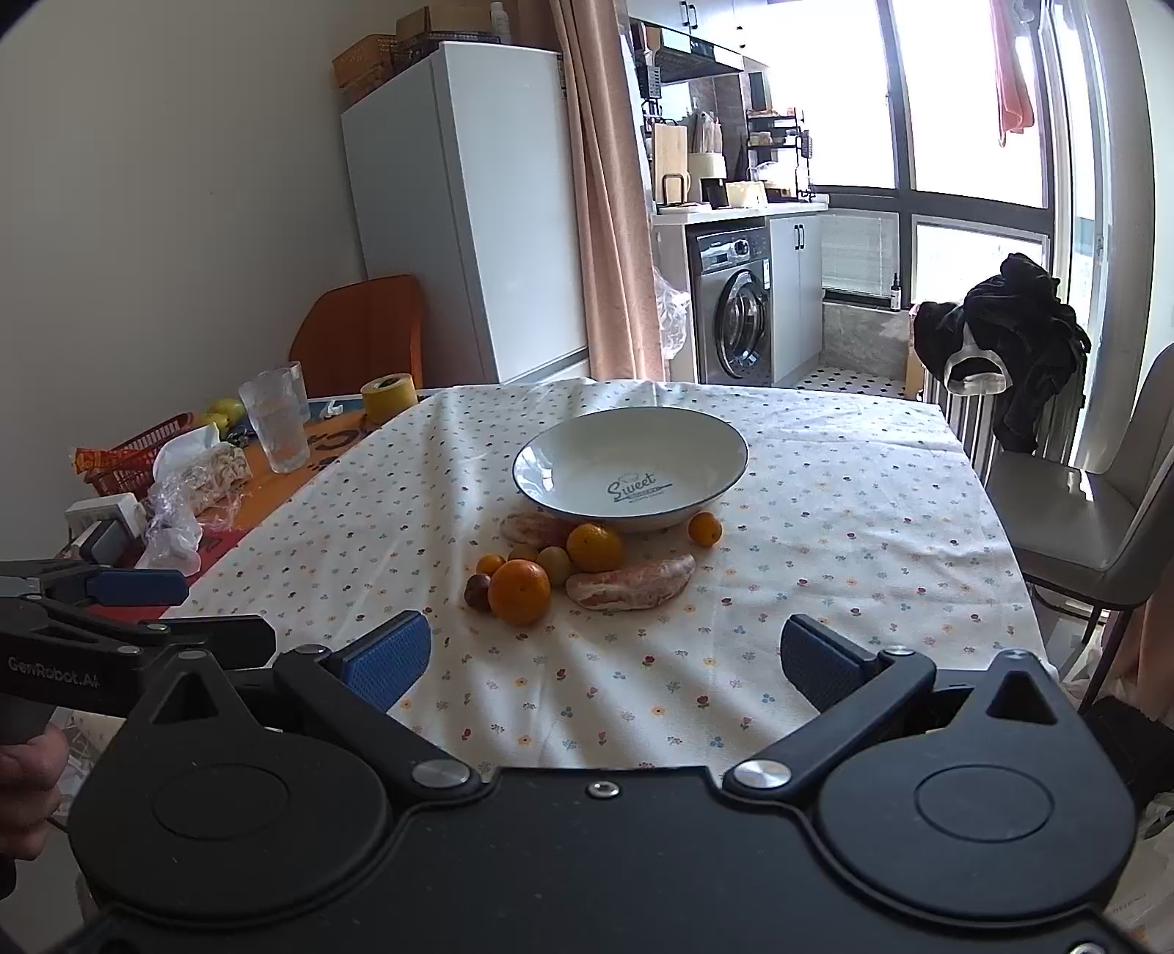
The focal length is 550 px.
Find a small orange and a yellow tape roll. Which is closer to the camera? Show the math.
Small orange: pixel (519, 588), depth ≈ 34.8 cm
Yellow tape roll: pixel (389, 395), depth ≈ 72.7 cm
Depths: 34.8 < 72.7
Closer to the camera: small orange
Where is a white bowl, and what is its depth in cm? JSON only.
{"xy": [629, 468], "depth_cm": 51.6}
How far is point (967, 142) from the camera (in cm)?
179.4
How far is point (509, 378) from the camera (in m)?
1.29
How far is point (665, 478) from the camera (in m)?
0.49
